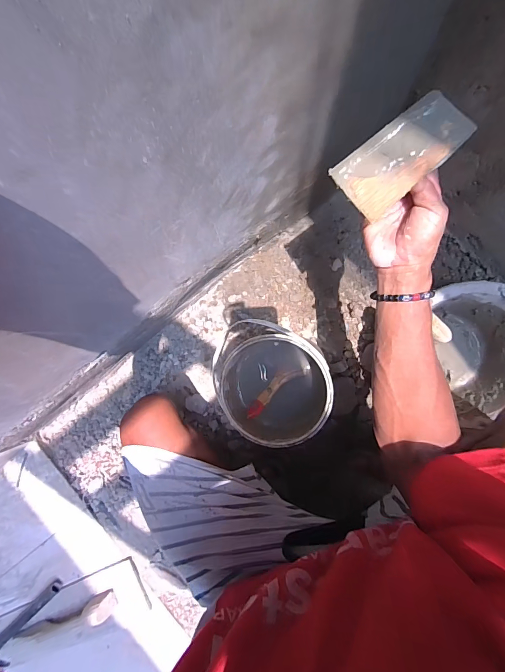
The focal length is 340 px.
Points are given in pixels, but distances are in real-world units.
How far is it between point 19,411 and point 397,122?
2.255 feet

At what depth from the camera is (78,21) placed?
0.527ft

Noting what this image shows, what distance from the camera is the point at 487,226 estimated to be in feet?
1.925

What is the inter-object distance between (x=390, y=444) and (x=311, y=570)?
16.7 cm

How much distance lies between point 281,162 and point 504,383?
0.540 m

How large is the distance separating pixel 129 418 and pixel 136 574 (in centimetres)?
49.4

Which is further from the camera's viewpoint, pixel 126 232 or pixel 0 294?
pixel 126 232

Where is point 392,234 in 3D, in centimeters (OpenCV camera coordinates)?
(15.4, -11.2, 37.9)

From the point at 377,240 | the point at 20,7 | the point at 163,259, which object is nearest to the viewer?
the point at 20,7

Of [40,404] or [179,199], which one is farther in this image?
[40,404]

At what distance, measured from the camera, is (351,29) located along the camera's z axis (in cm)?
29.9

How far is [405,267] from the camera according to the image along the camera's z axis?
0.372m

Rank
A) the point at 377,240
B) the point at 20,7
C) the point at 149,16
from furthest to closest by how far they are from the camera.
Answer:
the point at 377,240 > the point at 149,16 > the point at 20,7

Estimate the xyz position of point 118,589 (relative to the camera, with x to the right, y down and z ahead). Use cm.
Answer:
(-30.2, 57.2, 77.4)

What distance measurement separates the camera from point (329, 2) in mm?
260

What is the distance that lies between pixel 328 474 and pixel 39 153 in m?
0.698

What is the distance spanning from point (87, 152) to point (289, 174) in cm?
32.5

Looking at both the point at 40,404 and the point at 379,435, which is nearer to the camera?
the point at 379,435

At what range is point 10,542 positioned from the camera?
81.8 centimetres

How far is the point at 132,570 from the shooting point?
789 mm

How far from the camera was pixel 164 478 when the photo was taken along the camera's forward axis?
1.638 ft

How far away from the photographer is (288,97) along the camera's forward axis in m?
0.329

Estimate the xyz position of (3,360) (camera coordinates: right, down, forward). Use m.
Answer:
(-0.281, 0.027, 0.388)
